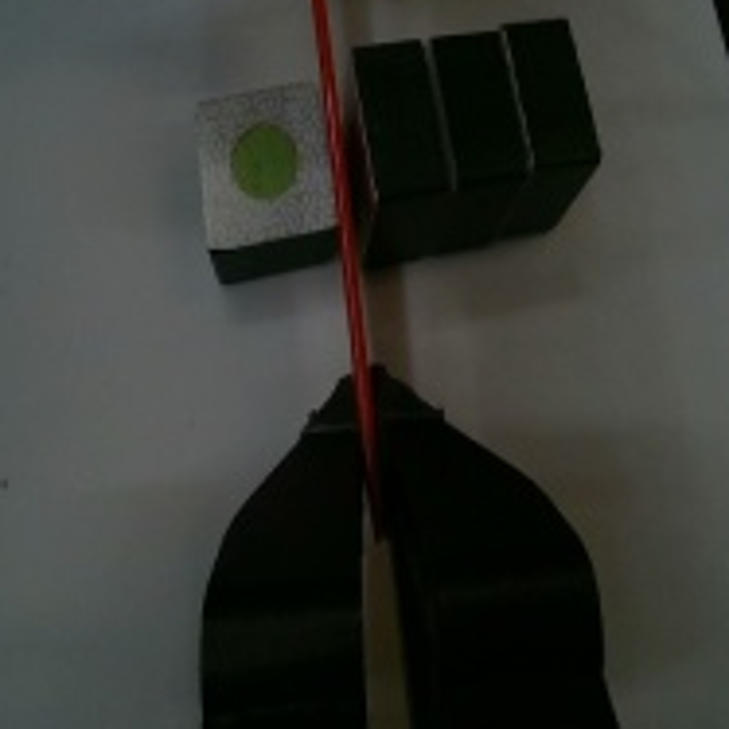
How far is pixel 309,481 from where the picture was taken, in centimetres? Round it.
Depth: 10 cm.
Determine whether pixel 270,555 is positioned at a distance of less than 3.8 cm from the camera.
no
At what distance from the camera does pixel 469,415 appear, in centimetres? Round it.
About 17 cm from the camera.
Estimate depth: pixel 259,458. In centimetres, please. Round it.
It's roughly 16 cm from the lens.
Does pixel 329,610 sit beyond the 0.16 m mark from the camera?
no
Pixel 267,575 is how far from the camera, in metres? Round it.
Around 0.08 m.
